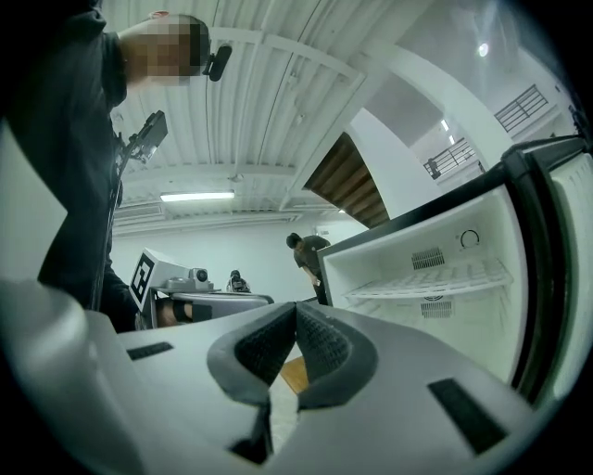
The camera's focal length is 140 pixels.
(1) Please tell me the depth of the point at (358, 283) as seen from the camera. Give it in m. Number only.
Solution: 0.39
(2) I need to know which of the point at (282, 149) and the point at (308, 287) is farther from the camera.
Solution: point at (308, 287)
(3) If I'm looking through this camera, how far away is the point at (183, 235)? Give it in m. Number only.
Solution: 2.79
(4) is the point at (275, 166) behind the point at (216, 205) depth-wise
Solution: nope
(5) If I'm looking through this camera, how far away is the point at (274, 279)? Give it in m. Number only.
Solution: 3.33
